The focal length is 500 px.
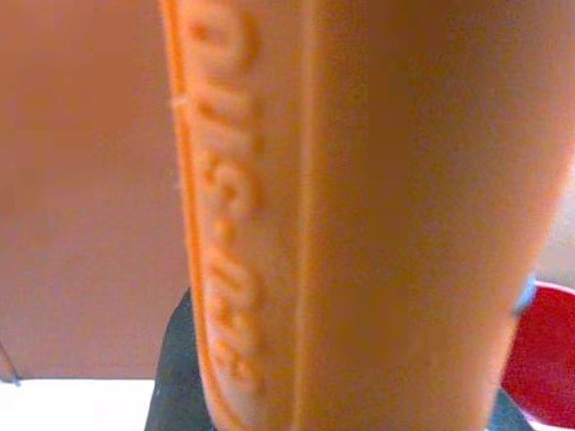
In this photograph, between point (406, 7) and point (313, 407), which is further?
point (313, 407)

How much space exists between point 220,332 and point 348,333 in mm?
17

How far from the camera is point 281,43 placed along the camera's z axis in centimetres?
4.4

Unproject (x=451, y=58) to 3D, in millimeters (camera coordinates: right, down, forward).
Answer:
(14, -13, 42)

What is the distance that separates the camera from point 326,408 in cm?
6.3

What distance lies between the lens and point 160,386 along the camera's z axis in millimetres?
75

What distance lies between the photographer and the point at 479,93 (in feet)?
0.143

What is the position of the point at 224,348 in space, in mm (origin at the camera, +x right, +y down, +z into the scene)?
(-8, 17, 65)

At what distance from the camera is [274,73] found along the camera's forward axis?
1.81 inches

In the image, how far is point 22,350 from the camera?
3.125 ft

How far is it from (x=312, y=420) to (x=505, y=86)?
4.5 centimetres

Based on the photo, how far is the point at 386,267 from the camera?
0.053 metres

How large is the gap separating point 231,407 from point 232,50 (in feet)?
0.153

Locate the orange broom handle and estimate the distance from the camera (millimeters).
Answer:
(372, 177), 48 millimeters

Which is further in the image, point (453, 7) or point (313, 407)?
point (313, 407)

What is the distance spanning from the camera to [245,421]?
0.068 m
